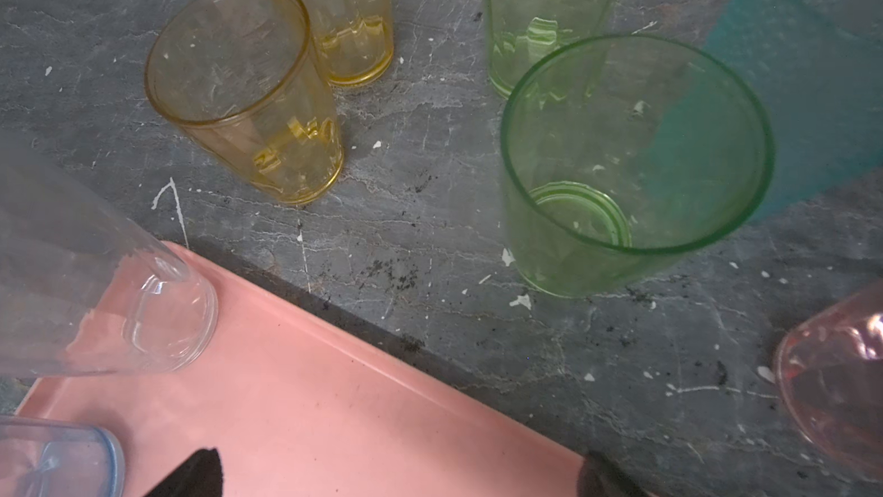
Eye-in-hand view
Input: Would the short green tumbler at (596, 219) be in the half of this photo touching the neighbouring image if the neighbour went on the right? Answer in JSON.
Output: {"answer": "yes"}
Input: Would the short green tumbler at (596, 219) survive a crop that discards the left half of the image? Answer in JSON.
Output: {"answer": "yes"}
